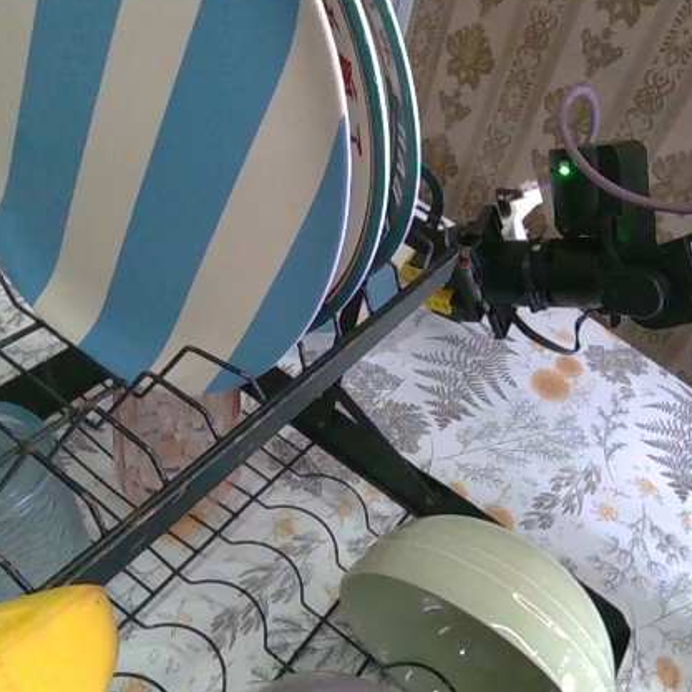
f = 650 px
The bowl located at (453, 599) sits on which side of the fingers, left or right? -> right
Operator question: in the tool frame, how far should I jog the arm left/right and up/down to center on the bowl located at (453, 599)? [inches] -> right by 0.4, then down by 5.6
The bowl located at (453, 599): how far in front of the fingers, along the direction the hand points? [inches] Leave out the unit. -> 5.7
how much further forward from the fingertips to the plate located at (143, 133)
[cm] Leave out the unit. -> 16.8
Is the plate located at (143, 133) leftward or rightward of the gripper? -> left
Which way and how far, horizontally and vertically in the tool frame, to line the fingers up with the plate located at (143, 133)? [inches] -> left by 3.9, then up by 2.0
